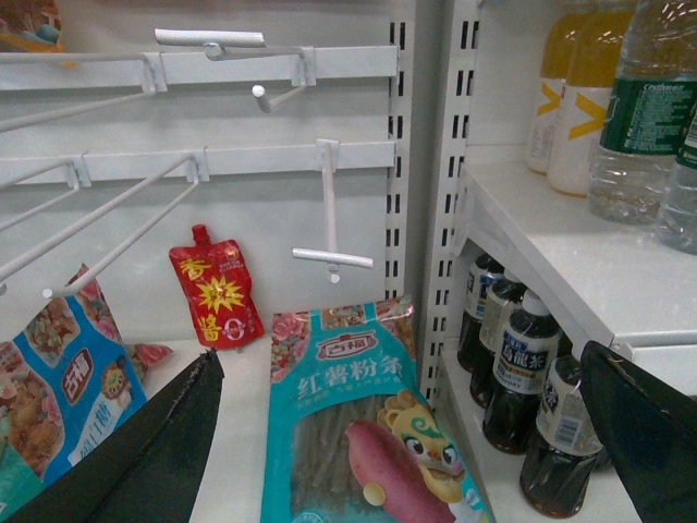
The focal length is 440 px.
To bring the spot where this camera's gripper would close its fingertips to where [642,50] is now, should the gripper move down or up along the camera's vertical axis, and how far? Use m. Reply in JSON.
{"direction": "up", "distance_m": 0.187}

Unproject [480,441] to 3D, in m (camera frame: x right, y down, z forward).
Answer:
(0.149, 0.206, 0.532)

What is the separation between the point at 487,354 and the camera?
54.0 cm

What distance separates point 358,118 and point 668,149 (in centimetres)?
30.2

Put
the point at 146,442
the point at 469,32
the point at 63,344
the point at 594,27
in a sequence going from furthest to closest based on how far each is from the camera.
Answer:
the point at 469,32 → the point at 594,27 → the point at 63,344 → the point at 146,442

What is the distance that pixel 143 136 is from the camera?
480 millimetres

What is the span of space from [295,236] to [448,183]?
0.678 feet

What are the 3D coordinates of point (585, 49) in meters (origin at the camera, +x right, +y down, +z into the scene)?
(0.201, -0.198, 0.383)

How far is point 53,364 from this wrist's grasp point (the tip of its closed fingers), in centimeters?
30.7

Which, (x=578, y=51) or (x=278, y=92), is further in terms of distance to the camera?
(x=278, y=92)

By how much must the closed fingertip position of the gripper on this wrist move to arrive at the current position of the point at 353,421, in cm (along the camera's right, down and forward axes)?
(-1.3, 12.5, 33.5)

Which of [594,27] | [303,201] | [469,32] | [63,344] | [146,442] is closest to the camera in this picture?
[146,442]

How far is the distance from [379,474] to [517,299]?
0.24m

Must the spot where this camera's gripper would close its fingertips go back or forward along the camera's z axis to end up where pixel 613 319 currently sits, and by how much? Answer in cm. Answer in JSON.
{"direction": "forward", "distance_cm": 15.7}

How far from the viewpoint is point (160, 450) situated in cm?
7.2

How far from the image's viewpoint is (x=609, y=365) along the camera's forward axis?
0.09 m

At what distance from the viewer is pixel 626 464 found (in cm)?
8.6

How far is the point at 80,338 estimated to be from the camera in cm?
33.9

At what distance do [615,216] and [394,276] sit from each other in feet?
1.00

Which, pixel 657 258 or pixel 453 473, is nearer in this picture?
pixel 657 258

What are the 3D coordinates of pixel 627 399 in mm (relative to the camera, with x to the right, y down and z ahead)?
(52, 25, 84)

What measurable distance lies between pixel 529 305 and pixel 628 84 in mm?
209

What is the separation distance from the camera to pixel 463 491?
38.6 centimetres

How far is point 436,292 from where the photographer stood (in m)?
0.64

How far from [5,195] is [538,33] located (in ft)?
2.03

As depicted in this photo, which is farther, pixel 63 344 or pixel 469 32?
pixel 469 32

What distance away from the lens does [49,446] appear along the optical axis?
0.968 feet
